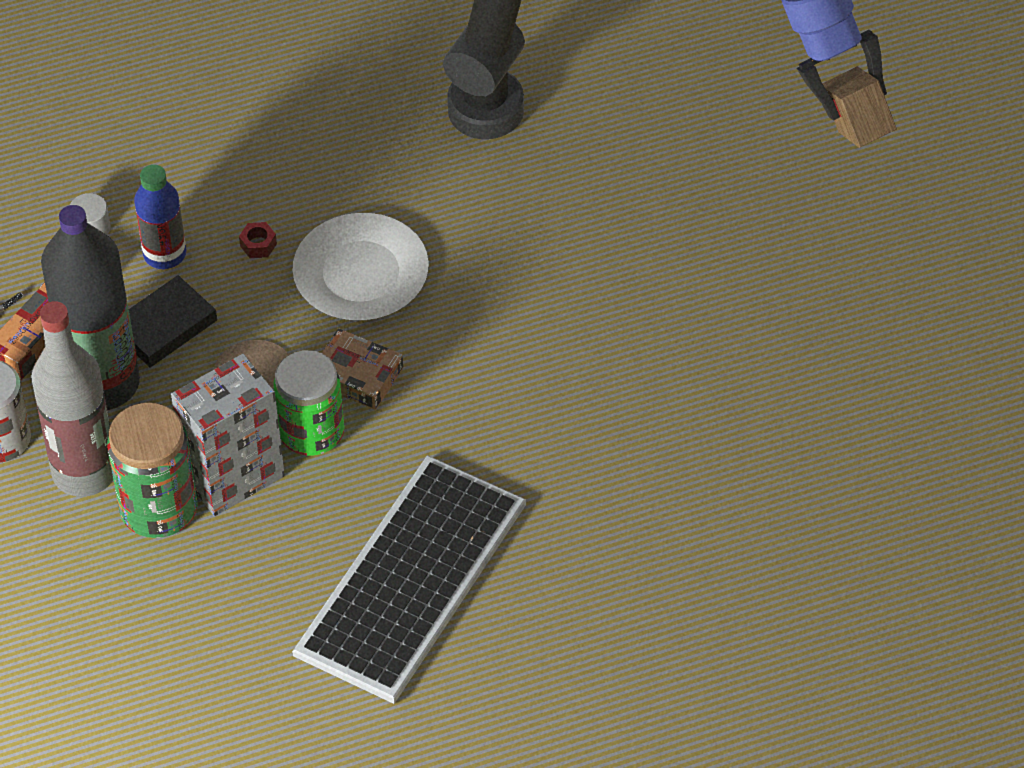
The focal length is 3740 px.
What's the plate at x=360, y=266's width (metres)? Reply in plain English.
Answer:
I'd put it at 0.16 m.
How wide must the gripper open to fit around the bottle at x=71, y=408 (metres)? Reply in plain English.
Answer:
Looks like 0.07 m.
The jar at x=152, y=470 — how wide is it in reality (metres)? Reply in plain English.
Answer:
Somewhere near 0.09 m.
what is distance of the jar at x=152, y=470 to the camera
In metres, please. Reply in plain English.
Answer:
Approximately 4.14 m.
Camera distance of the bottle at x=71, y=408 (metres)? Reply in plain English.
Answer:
Looks like 4.15 m.
